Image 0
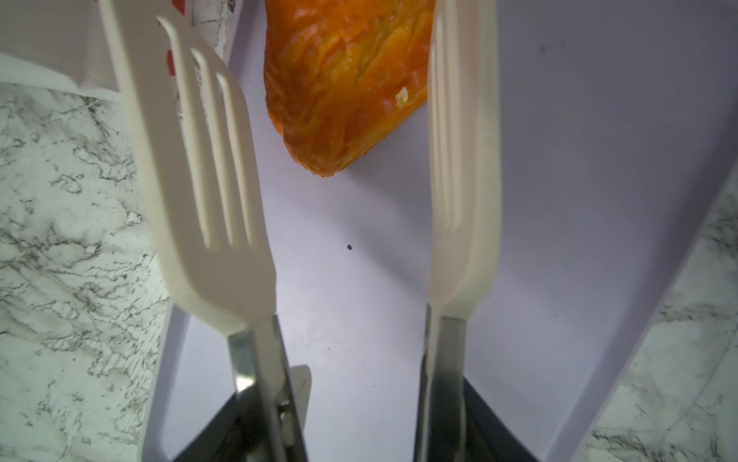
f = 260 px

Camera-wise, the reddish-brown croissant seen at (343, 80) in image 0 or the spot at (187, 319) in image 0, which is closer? Pretty sure it's the reddish-brown croissant seen at (343, 80) in image 0.
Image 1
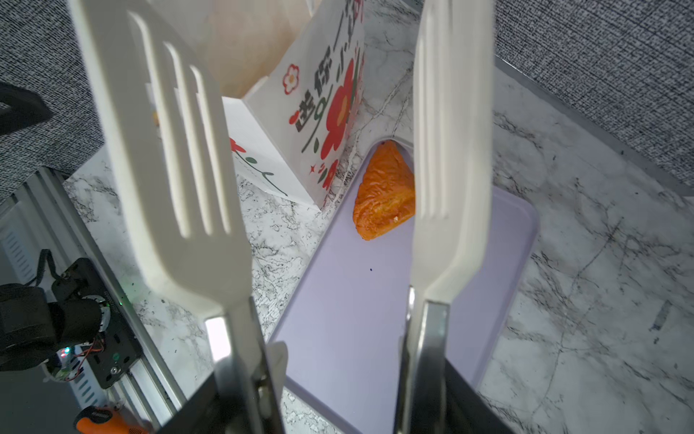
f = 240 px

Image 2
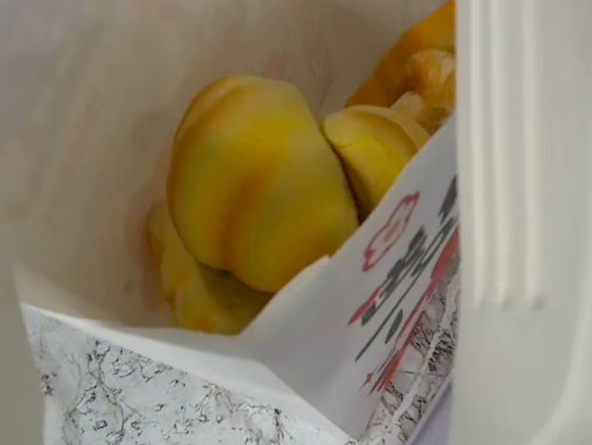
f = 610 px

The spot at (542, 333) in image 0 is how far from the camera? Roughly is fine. Close to 16 centimetres.
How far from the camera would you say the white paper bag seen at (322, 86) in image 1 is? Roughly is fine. 20 centimetres, roughly.
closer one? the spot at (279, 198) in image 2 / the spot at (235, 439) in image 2 The spot at (279, 198) in image 2 is nearer.
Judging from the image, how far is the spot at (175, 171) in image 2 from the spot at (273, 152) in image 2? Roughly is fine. Looks like 4 centimetres.
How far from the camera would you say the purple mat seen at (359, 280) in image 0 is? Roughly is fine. That's 16 centimetres.
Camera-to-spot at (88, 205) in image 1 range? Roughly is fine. I'd say 45 centimetres.
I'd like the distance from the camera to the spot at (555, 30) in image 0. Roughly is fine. Its depth is about 13 centimetres.
